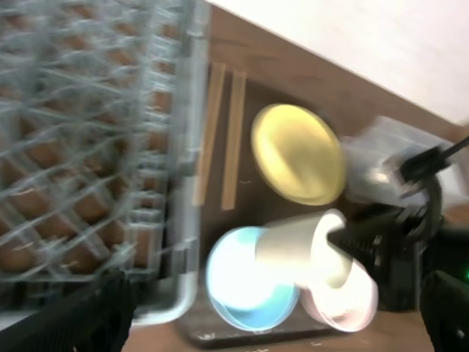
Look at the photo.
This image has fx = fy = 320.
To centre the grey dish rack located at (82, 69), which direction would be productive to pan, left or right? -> Left
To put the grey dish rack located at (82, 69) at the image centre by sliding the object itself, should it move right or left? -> Right
